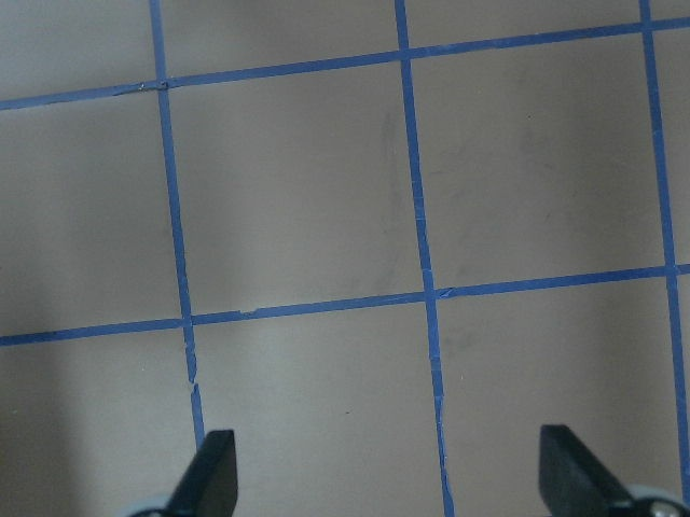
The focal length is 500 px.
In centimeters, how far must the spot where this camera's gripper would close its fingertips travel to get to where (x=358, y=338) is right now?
33.8

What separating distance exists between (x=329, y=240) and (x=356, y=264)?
0.117 feet

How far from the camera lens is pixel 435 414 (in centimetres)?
49.8

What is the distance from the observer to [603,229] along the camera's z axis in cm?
48.7

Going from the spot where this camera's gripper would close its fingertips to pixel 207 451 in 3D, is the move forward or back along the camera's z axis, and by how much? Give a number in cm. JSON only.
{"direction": "back", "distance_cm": 2.9}

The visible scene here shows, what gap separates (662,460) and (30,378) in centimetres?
63.9

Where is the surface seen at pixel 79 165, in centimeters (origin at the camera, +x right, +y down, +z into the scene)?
(-26.8, -9.5, 50.1)

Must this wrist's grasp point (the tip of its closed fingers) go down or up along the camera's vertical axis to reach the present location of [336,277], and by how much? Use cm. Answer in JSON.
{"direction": "up", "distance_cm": 4.1}

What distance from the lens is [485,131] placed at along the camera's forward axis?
48.7 cm

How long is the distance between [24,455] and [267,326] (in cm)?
28.6

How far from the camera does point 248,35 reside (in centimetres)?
49.2

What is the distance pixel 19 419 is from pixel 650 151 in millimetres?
684

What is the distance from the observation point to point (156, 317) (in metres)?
0.503

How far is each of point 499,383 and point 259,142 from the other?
0.337 meters

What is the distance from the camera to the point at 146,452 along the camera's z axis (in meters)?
0.507

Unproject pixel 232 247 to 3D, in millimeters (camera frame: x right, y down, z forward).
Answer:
(-114, -13, 499)

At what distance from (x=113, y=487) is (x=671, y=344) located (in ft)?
1.888

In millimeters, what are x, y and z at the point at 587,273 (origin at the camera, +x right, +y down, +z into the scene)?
(235, 13, 489)

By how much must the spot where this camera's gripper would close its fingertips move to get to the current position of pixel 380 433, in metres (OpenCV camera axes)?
(0.021, 0.116, 0.339)

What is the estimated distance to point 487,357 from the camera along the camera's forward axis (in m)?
0.494

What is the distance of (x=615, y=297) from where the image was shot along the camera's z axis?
48.8 centimetres

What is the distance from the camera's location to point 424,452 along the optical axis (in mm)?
499
